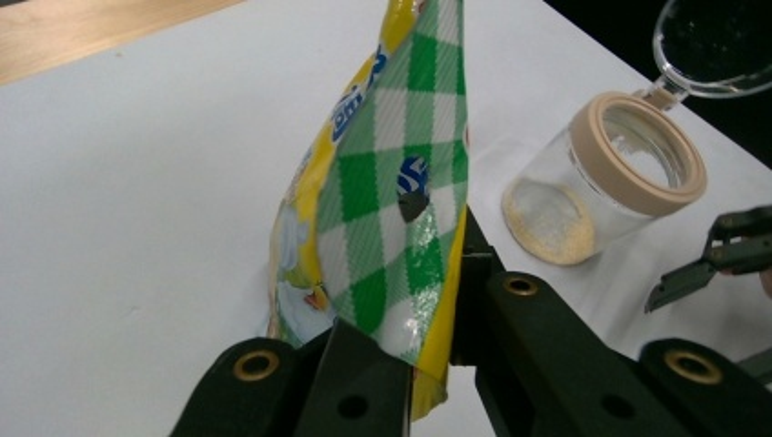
Q: Would cropping away the right half of this picture keep the lid in view?
A: No.
Q: Would you be wrong to say the lid is in neither the centre nor the left of the picture?
A: No.
Q: To group a napkin with the jar, which side of the photo, right or left, should it be placed on?
A: Right.
